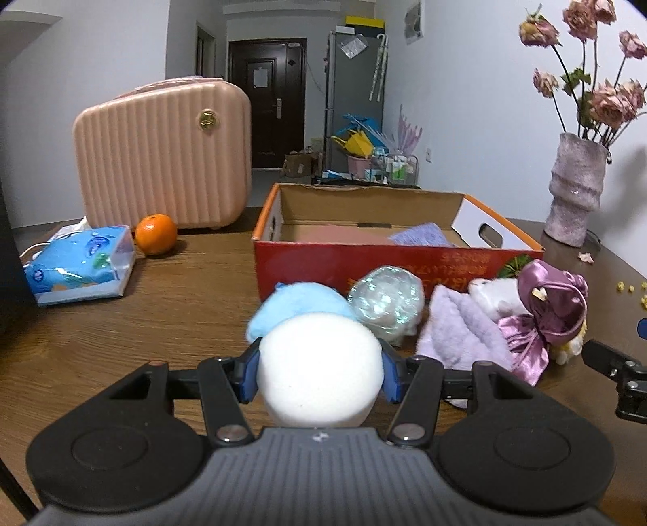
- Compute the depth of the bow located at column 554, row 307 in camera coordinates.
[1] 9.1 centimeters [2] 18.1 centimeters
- [2] 18.1 centimeters
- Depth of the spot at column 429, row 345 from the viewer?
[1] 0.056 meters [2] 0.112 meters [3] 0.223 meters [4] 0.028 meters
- [3] 0.223 meters
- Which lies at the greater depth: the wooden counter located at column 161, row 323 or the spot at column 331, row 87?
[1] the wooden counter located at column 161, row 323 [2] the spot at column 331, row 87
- [2] the spot at column 331, row 87
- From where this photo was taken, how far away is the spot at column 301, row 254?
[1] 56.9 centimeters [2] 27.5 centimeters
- [2] 27.5 centimeters
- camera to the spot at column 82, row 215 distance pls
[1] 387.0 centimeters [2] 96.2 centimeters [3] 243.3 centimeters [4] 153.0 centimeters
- [3] 243.3 centimeters
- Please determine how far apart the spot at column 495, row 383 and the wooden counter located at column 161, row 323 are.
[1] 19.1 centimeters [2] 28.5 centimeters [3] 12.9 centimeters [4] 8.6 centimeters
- [2] 28.5 centimeters
